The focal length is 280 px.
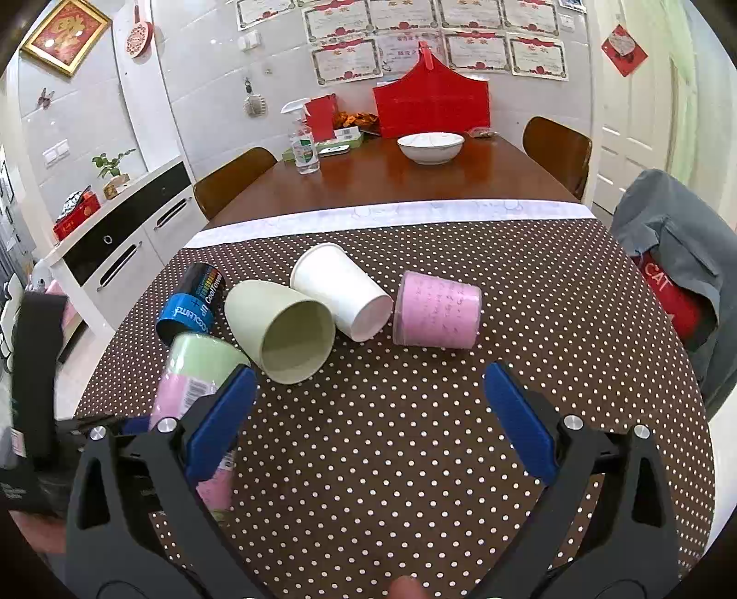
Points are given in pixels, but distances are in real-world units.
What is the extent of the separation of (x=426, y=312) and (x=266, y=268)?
277mm

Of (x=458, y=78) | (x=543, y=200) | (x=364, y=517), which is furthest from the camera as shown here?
(x=458, y=78)

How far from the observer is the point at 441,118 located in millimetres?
870

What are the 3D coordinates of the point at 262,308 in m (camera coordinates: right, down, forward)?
(-0.088, 0.019, 0.222)

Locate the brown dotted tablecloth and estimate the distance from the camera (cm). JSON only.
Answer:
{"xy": [414, 437], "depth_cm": 19.7}

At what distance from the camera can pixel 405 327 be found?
0.749 feet

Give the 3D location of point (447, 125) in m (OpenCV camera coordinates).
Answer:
(0.282, -0.578, 0.885)

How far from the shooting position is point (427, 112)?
2.833 ft

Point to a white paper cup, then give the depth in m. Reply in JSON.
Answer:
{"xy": [341, 295], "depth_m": 0.254}

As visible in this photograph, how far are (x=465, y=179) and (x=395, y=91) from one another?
0.549m

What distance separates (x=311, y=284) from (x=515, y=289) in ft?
0.722

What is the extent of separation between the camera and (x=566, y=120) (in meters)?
0.910

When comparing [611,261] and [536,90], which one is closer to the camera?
[611,261]

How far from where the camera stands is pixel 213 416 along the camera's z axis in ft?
0.241

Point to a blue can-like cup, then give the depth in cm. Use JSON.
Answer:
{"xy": [189, 303], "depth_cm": 28.1}

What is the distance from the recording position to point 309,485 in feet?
0.576

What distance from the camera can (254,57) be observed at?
89.5 cm

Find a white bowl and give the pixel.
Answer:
(430, 147)

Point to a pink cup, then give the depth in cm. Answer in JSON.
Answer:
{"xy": [438, 308], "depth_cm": 22.3}

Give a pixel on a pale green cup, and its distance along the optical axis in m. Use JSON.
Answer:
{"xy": [281, 332], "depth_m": 0.277}

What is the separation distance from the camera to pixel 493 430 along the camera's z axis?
18.6 cm

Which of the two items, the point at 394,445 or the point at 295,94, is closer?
the point at 394,445

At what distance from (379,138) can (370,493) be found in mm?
1064
